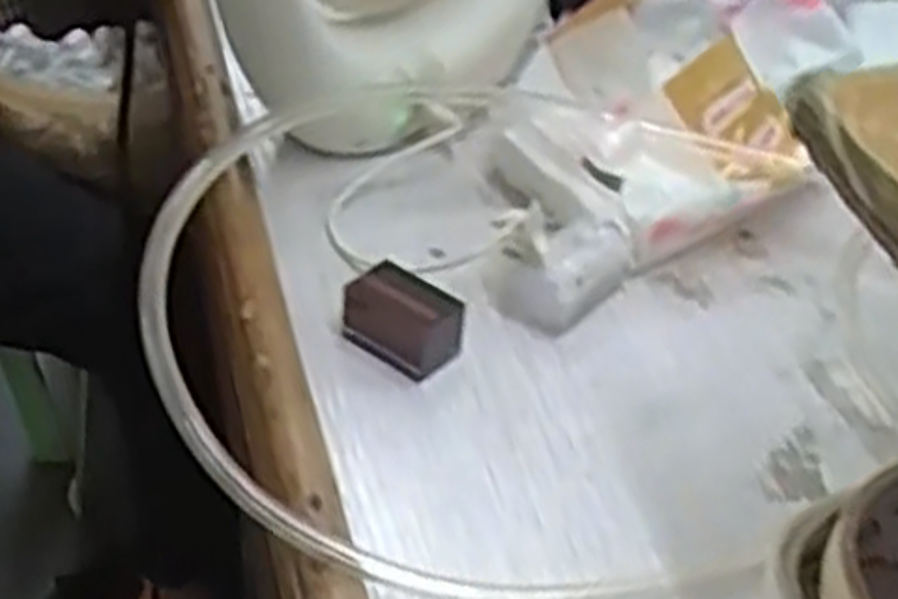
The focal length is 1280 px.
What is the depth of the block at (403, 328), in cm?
45.6
